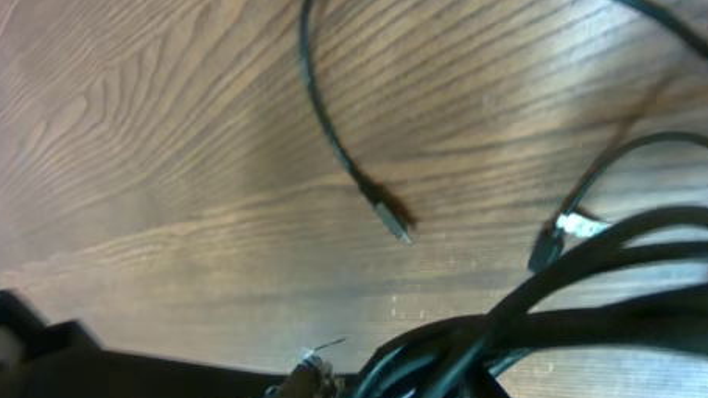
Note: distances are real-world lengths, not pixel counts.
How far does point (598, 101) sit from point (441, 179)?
0.284ft

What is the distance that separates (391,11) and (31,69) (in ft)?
1.225

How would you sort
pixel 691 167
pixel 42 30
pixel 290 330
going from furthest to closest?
pixel 42 30
pixel 290 330
pixel 691 167

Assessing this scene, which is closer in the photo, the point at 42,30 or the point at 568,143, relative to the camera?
the point at 568,143

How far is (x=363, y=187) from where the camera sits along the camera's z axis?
290 mm

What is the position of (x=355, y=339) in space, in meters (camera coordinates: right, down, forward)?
(0.002, 0.096, 0.347)

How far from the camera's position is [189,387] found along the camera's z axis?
0.103 meters

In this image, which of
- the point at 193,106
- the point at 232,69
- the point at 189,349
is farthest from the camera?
the point at 189,349

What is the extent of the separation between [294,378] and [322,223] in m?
0.239

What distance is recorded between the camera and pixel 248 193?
35.3cm

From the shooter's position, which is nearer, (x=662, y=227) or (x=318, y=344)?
(x=662, y=227)

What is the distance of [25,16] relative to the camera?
43.7 centimetres

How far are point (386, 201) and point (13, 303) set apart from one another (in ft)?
0.616

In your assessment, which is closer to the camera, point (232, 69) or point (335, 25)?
point (335, 25)

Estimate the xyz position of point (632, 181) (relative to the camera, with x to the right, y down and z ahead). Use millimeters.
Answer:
(117, -8, 201)

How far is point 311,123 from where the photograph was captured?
0.969 ft

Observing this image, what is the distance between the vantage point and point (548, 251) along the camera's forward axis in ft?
0.770

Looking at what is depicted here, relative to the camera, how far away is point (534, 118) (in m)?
0.217

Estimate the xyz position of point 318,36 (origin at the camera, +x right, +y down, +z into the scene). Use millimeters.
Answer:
(-18, -86, 270)

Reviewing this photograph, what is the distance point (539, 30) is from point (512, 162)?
0.060m

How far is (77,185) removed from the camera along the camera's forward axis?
0.500 metres

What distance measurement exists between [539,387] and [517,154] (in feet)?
0.443

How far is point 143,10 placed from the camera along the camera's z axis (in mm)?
346
